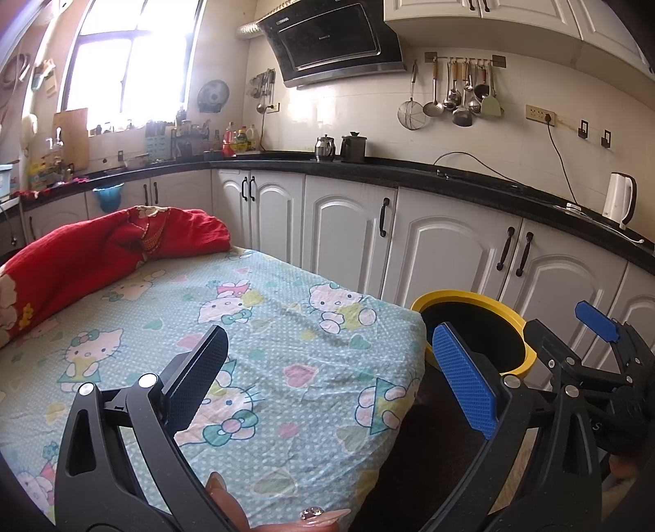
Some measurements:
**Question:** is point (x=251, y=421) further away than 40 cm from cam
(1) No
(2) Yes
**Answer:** (1)

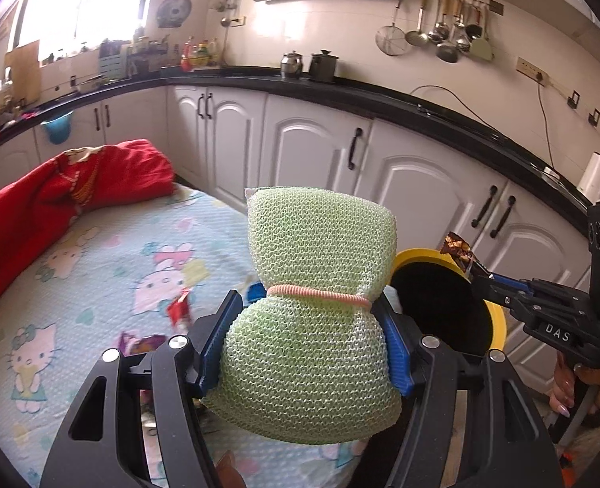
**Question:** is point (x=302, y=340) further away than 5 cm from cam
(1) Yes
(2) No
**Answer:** (1)

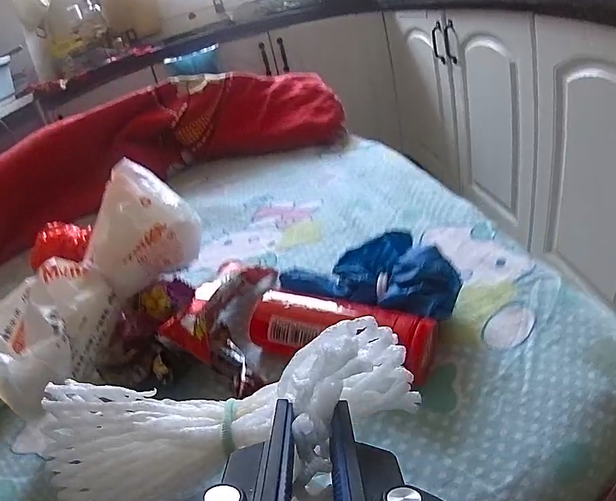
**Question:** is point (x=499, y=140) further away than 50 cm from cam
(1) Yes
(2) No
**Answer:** (1)

